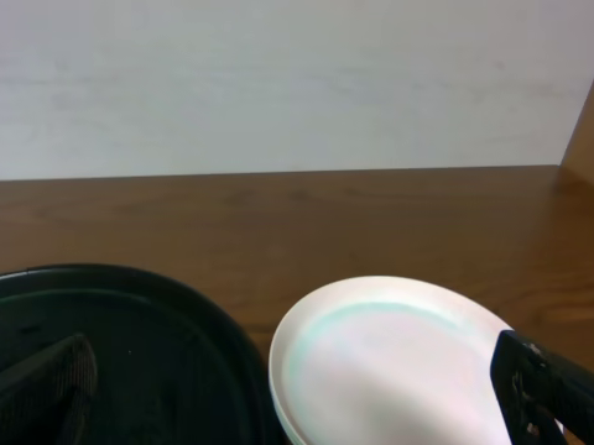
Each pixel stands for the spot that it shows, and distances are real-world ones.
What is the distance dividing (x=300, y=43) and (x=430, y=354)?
415 mm

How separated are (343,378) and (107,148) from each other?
1.532ft

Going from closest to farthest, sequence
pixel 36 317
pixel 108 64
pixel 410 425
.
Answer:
1. pixel 410 425
2. pixel 36 317
3. pixel 108 64

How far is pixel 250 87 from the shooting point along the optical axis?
0.55 m

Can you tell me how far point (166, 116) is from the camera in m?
0.56

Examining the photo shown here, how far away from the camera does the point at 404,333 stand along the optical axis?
33.2 centimetres

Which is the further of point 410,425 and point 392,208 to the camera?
point 392,208

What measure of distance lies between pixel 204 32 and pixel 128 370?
414mm

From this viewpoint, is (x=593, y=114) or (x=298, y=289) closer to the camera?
(x=298, y=289)

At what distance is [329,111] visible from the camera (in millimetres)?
583

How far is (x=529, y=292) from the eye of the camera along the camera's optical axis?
0.40 m

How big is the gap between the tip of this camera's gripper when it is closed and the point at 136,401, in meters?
0.23

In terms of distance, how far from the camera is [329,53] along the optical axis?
54.3 centimetres

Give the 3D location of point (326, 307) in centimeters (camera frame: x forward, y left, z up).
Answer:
(33.5, -2.4, -7.0)

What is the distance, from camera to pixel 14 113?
1.732ft

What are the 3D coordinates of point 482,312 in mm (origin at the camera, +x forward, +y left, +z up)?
(319, -145, -71)

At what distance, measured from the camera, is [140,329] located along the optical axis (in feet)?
1.09

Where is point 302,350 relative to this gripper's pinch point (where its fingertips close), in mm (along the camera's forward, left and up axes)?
(214, -7, -64)

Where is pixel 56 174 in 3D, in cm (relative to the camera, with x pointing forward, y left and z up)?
(57.8, 35.5, 7.0)

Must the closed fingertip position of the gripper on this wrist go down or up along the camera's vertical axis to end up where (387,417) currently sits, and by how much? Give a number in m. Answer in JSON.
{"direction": "down", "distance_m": 0.096}

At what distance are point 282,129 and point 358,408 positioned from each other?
41.4 cm

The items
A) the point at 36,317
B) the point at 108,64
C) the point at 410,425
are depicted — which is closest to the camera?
the point at 410,425

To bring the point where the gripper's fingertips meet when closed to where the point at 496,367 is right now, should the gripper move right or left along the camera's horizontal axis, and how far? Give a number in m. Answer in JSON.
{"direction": "right", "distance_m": 0.050}

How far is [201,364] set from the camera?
302 millimetres

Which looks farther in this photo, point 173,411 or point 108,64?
point 108,64

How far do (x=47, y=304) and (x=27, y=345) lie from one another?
4.8cm

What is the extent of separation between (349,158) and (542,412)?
1.845 ft
